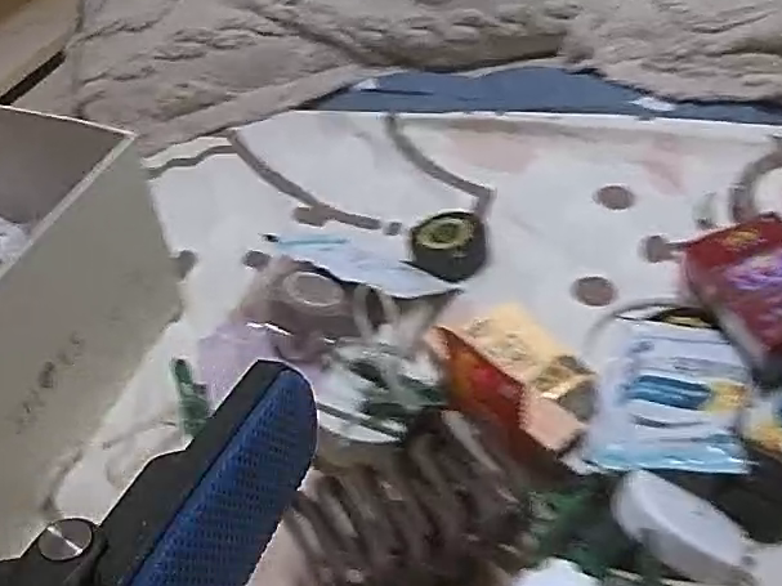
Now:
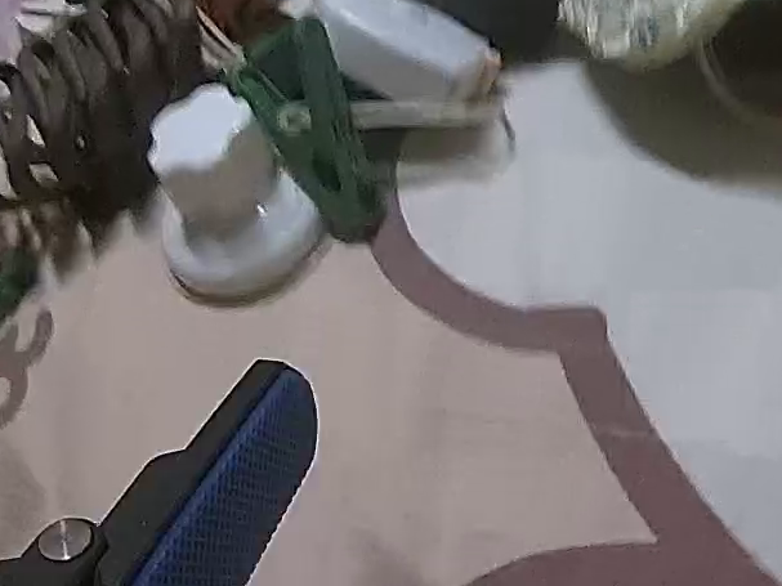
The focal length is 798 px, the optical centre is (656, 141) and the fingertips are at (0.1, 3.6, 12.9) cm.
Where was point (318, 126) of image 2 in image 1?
out of view
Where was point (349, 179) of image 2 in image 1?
out of view
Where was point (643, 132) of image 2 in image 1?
out of view
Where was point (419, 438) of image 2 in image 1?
out of view
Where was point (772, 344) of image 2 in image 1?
out of view
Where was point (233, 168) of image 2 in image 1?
out of view
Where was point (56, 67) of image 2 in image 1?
[396, 497]
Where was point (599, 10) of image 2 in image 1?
out of view
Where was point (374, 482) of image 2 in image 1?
out of view
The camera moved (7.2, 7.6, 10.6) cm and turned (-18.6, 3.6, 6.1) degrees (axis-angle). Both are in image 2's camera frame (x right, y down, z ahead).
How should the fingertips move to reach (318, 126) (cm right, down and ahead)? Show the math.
Same point in image 1: out of view, so can't triangulate
Estimated depth ≈ 17.9 cm
Right of the camera ≈ -8.1 cm
Down from the camera ≈ -0.4 cm
From the fingertips = (right, down, depth) − fingertips = (-8.1, -0.4, 17.9) − (0.1, 3.6, 12.9) = (-8.2, -4.0, 5.0) cm
Would the fingertips close on that exact spot? no
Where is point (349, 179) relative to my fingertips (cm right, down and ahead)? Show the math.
Same point in image 1: out of view, so can't triangulate
Estimated depth ≈ 18.2 cm
Right of the camera ≈ -7.4 cm
Down from the camera ≈ 0.9 cm
From the fingertips = (right, down, depth) − fingertips = (-7.4, 0.9, 18.2) − (0.1, 3.6, 12.9) = (-7.5, -2.7, 5.3) cm
Would the fingertips close on that exact spot? no
